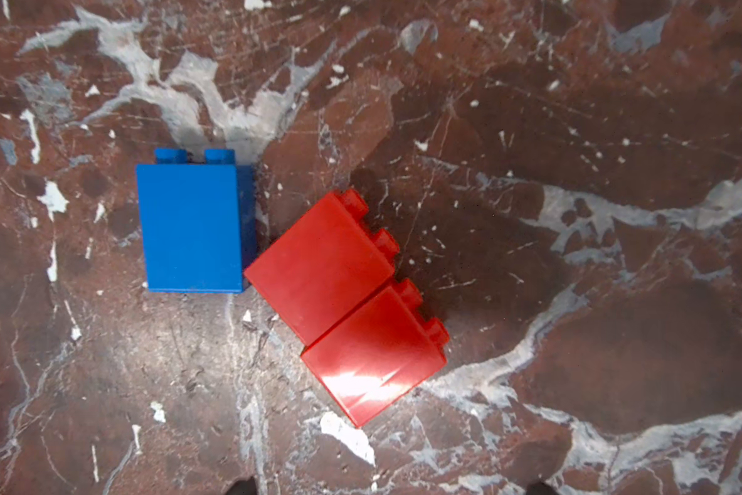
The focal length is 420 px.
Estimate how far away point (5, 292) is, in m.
0.156
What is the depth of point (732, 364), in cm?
15.5
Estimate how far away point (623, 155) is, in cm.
14.1
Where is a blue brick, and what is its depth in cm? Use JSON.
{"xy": [197, 199], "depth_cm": 13.2}
